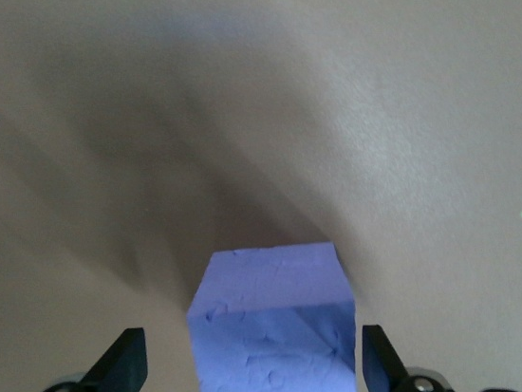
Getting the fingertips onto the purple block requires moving 0.8 centimeters right, 2.3 centimeters up and 3.4 centimeters back.
